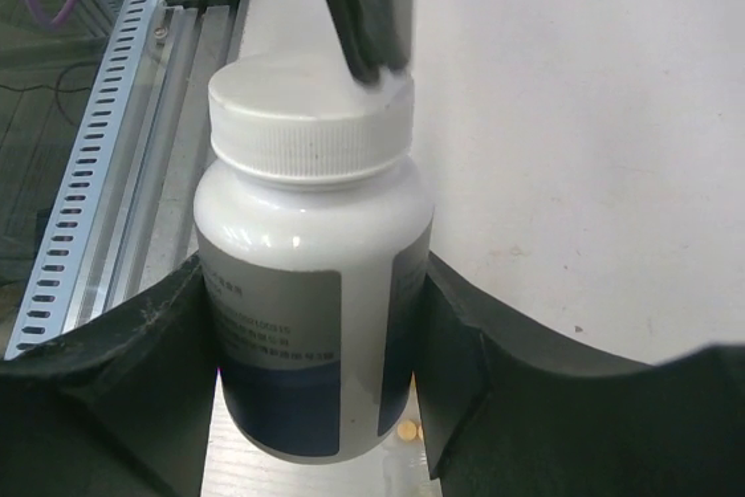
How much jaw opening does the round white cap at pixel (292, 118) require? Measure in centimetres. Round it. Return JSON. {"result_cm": 4}
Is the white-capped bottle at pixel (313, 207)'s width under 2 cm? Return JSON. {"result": false}
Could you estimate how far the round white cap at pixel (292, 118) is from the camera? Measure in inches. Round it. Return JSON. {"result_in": 3}
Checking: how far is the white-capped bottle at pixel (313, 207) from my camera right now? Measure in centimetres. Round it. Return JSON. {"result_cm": 9}
